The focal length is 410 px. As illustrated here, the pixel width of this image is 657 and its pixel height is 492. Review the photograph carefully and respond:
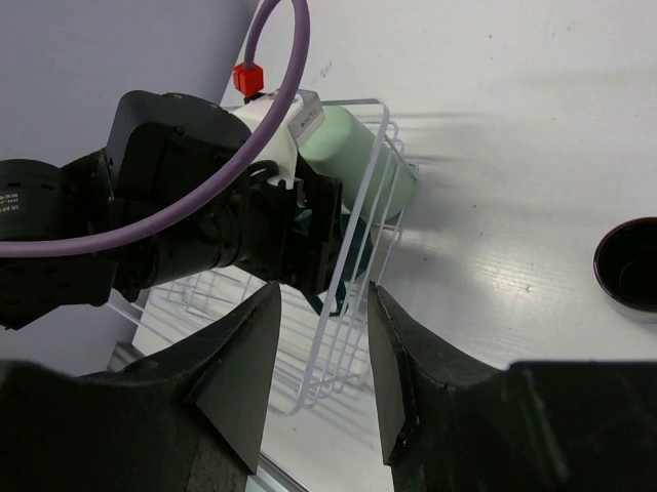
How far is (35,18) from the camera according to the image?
55.7 centimetres

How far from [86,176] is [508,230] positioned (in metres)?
0.356

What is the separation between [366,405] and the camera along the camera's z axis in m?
0.433

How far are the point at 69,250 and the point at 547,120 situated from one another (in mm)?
418

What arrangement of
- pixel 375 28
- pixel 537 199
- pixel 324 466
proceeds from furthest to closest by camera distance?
pixel 375 28
pixel 324 466
pixel 537 199

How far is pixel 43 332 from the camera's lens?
0.646 meters

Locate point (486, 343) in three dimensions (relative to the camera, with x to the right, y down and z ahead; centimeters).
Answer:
(14.1, 9.5, 37.9)

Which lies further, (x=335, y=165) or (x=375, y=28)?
(x=375, y=28)

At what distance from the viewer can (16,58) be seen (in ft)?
1.800

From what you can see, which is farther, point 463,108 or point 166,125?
point 463,108

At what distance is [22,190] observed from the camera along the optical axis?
0.678 feet

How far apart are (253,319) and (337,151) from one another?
27.7 cm

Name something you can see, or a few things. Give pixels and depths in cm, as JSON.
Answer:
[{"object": "mint green tumbler", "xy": [362, 164], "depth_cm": 38.2}, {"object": "navy mug", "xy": [628, 264], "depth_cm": 32.0}]

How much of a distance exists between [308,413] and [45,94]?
0.583 metres

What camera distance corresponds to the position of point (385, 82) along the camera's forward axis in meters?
0.536

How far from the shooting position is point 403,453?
2.55 inches

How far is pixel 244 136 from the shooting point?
23.0 cm

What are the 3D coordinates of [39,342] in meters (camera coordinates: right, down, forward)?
(-0.480, 0.160, 0.643)
